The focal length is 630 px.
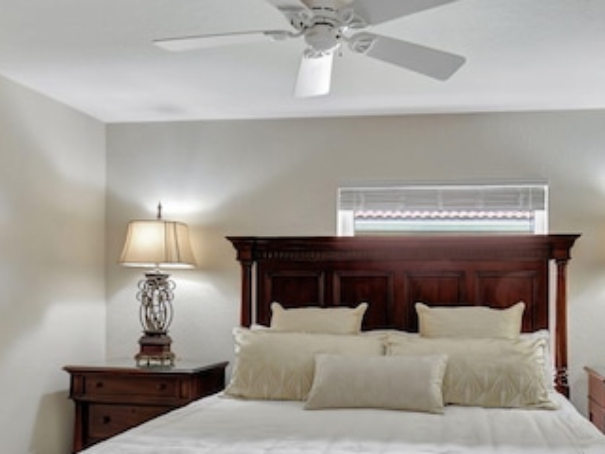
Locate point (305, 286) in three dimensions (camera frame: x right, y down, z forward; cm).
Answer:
(3, 38, 398)

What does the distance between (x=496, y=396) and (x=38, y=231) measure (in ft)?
9.30

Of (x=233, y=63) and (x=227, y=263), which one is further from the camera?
(x=227, y=263)

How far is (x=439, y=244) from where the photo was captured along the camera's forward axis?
12.3 ft

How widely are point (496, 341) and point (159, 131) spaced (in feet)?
8.83

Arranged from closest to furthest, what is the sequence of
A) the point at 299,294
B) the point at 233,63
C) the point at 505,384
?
1. the point at 505,384
2. the point at 233,63
3. the point at 299,294

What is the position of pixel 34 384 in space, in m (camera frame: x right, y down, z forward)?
(-1.55, 0.95, 3.96)

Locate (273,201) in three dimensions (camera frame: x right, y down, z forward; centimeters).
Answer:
(-17, -16, 426)

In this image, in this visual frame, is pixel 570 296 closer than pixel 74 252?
Yes

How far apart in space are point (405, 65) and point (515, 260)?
1.73 metres

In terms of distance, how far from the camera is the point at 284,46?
3.13m

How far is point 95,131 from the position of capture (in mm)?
4573

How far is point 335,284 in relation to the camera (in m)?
3.93

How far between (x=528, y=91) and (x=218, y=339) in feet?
8.25

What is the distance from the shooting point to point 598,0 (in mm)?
2403

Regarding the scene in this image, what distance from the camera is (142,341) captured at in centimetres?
404

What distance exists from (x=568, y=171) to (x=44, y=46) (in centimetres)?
291

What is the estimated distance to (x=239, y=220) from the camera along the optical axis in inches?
170

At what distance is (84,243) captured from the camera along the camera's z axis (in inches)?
174

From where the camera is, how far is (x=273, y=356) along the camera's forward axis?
3.26m

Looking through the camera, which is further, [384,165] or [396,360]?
[384,165]

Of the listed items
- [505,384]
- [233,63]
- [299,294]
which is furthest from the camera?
[299,294]

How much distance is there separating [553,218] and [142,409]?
275 centimetres
